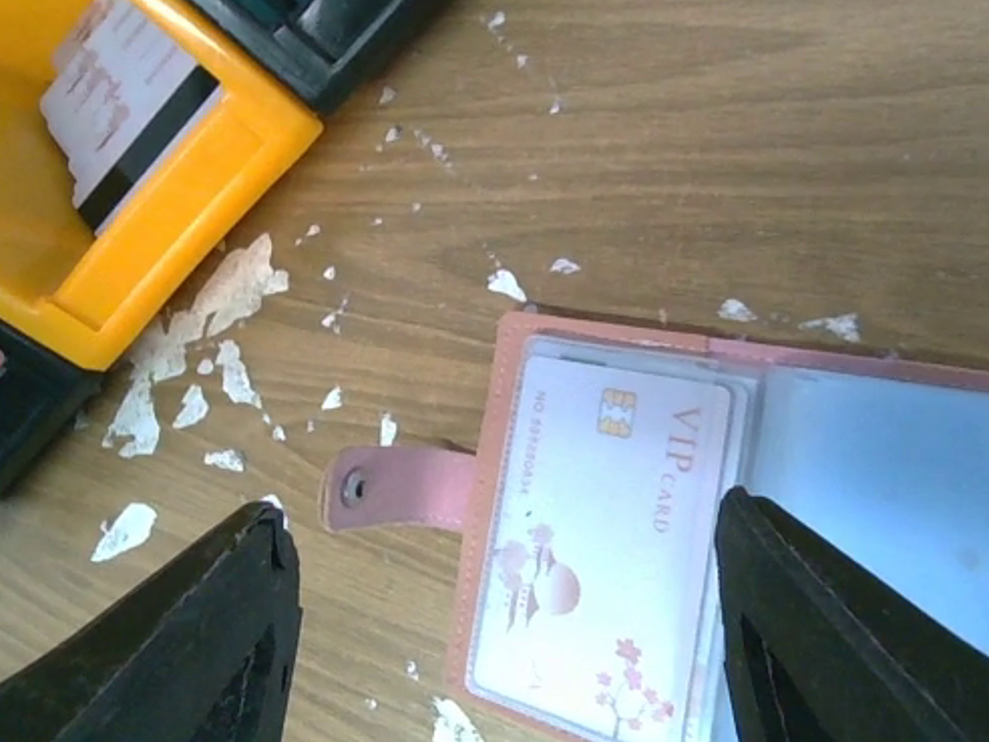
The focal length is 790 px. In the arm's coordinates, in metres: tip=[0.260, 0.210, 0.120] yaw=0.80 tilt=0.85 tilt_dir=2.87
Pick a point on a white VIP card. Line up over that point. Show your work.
White VIP card: pixel (596, 572)
Spot straight below the gripper: (720, 515)
Error right in the picture: about -0.031 m
Error up in the picture: about -0.014 m
Picture right, in the arm's axes = (cos(yaw), sin(yaw)) = (cos(0.80), sin(0.80)) = (0.697, 0.717)
Picture up, in the arm's axes = (-sin(yaw), cos(yaw)) = (-0.717, 0.697)
Move = error right * picture right + error up * picture up = -0.031 * (0.697, 0.717) + (-0.014) * (-0.717, 0.697) = (-0.012, -0.032) m
New position = tip + move = (0.260, 0.210) + (-0.012, -0.032) = (0.248, 0.178) m
Length of the move = sqrt((-0.012)^2 + (-0.032)^2) = 0.034 m
Already lined up (within 0.02 m)? 0.034 >= 0.02, so no
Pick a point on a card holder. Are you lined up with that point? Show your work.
Card holder: pixel (979, 491)
Spot straight below the gripper: (720, 515)
Error right in the picture: about 0.053 m
Error up in the picture: about 0.004 m
Picture right, in the arm's axes = (cos(yaw), sin(yaw)) = (cos(0.80), sin(0.80)) = (0.697, 0.717)
Picture up, in the arm's axes = (-sin(yaw), cos(yaw)) = (-0.717, 0.697)
Move = error right * picture right + error up * picture up = 0.053 * (0.697, 0.717) + 0.004 * (-0.717, 0.697) = (0.034, 0.041) m
New position = tip + move = (0.260, 0.210) + (0.034, 0.041) = (0.294, 0.251) m
Length of the move = sqrt(0.034^2 + 0.041^2) = 0.053 m
Lined up (within 0.02 m)? 0.053 >= 0.02, so no
